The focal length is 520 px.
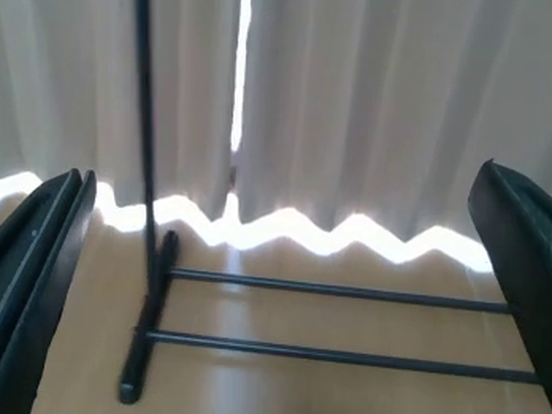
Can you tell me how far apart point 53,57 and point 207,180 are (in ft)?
1.29

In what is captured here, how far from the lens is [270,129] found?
1045 mm

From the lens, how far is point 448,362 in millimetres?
931

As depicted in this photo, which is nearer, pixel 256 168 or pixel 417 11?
pixel 417 11

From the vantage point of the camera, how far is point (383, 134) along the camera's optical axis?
1.03 metres

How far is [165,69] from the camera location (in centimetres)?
100.5

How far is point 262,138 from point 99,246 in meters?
0.41

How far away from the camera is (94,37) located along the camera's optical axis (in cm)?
98.0

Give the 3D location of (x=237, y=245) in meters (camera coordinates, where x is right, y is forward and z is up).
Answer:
(-0.087, 1.128, -0.079)

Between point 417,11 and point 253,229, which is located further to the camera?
point 253,229

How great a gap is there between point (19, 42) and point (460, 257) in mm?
1009

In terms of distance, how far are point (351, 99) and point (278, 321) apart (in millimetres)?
434

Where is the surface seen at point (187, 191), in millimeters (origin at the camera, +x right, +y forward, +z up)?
(-205, 1188, 40)

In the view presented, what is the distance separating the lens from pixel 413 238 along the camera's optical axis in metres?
1.15

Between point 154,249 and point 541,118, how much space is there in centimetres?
72.9

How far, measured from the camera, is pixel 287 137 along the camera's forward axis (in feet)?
3.50

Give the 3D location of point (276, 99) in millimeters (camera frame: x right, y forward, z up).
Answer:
(-2, 1008, 211)

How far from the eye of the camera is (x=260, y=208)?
3.800 feet

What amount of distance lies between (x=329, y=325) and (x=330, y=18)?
553 millimetres

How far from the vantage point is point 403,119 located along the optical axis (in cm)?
100.2
